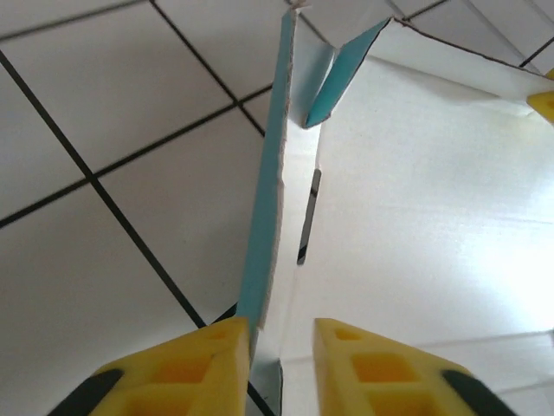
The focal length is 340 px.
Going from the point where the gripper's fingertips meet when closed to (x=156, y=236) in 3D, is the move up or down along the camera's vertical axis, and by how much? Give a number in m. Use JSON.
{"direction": "up", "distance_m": 0.021}

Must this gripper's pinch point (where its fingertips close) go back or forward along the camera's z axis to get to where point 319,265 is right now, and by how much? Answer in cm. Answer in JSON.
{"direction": "forward", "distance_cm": 5.0}

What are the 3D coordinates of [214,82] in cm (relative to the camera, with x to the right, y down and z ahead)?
(-4.0, -8.3, 22.4)

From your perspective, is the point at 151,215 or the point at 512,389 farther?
the point at 512,389

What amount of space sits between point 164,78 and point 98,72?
0.125 ft

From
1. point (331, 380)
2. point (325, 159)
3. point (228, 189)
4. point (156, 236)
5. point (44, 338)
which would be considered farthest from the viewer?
point (228, 189)

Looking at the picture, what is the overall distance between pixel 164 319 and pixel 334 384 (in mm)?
122

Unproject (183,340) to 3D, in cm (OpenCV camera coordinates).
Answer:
(-2.1, 2.9, 7.6)

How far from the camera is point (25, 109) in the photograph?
18.2 cm

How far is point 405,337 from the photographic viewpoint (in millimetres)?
184

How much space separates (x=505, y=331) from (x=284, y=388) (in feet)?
0.48

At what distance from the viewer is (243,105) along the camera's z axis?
224mm

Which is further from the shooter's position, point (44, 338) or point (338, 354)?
point (44, 338)

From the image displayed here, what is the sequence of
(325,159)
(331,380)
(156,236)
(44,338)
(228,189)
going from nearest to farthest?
(331,380)
(325,159)
(44,338)
(156,236)
(228,189)

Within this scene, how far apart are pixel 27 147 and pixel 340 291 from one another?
0.567 ft

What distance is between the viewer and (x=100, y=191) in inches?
7.00

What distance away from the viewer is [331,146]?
12.4 cm

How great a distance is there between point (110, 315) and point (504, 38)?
432 mm

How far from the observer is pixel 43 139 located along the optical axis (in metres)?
0.18

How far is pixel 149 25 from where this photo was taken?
0.741ft

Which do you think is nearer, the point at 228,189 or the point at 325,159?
the point at 325,159

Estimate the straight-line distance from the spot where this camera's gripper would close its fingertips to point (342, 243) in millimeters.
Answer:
59

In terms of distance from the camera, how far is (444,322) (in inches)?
7.58

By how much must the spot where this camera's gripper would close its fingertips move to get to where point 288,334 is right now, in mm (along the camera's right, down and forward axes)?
(5, 22, 62)

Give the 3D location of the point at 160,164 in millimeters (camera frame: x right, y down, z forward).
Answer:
(-65, -26, 193)

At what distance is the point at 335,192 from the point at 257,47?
164mm

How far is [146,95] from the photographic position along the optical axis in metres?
0.21
